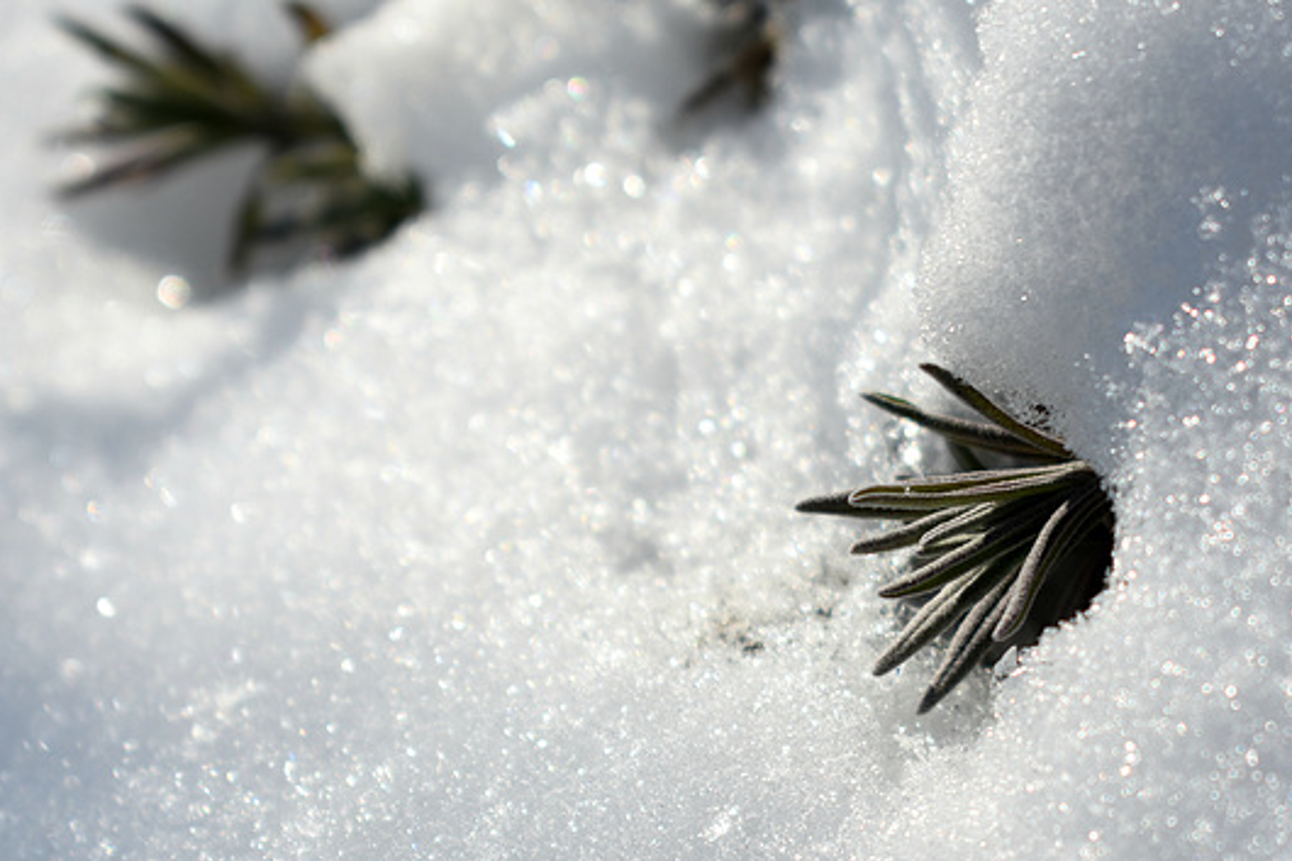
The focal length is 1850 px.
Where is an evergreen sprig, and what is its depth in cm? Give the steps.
Pixel: (983, 535)
Edge pixels: (939, 701), (998, 406)
Apparent span = sqrt((998 - 939)**2 + (701 - 406)**2) = 301 px
Physical span ~ 3.8 cm
Distance from the camera = focal length * physical span / apparent span = 1850 * 3.8 / 301 = 23.4 cm
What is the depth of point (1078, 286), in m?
0.226
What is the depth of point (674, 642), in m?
0.251
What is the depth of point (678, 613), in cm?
25.5
